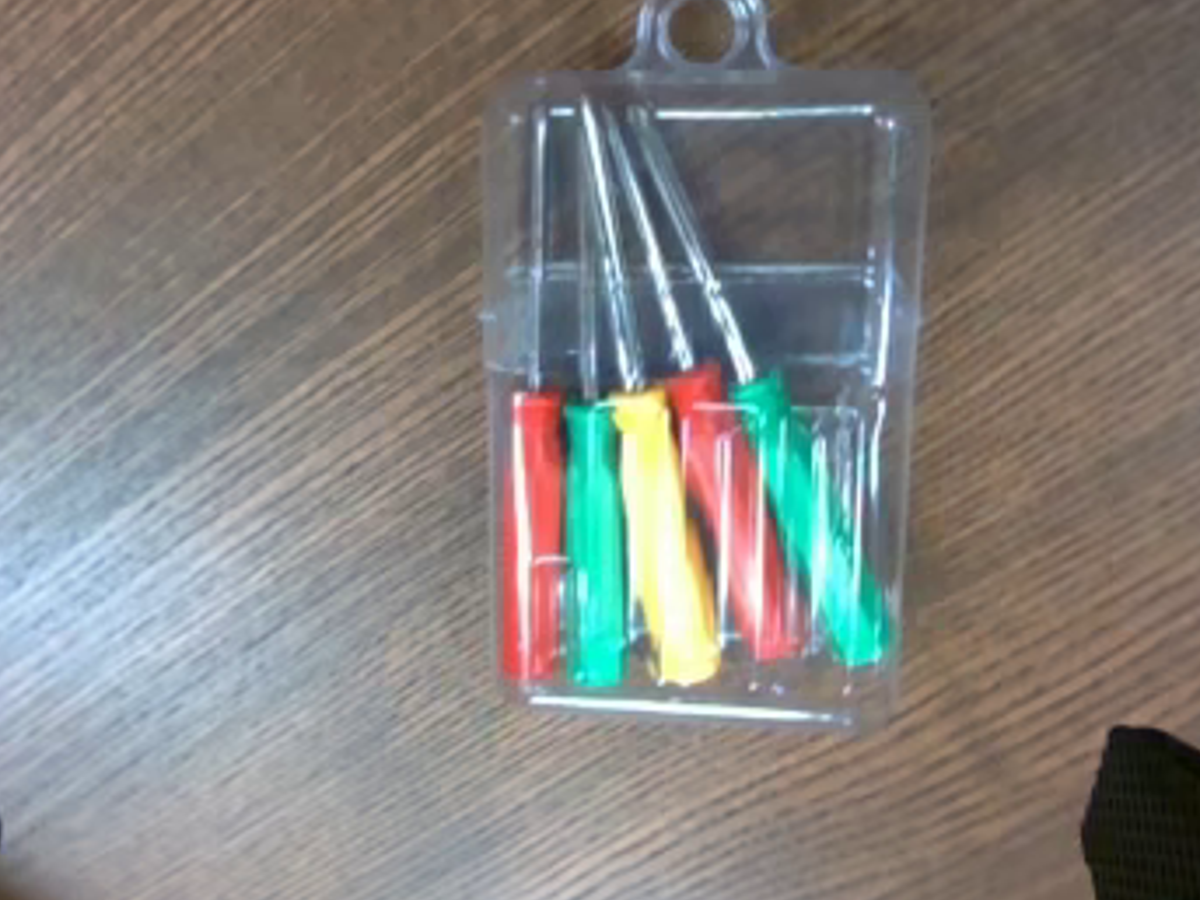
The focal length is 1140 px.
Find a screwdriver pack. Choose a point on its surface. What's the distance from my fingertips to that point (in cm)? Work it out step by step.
Where the fingertips would meet: at (539, 778), depth ≈ 9.5 cm
Screwdriver pack: at (704, 187), depth ≈ 20.3 cm
Forward = object depth − fingertip depth = 20.3 − 9.5 = 10.8 cm
Right of the fingertips ≈ 2.9 cm
Down from the fingertips ≈ -6.6 cm
Total distance = √(forward² + right² + down²) = √(10.8² + 2.9² + (-6.6)²) = 13.0 cm
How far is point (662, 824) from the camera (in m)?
0.226
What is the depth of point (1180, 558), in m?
0.204
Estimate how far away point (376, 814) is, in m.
0.234
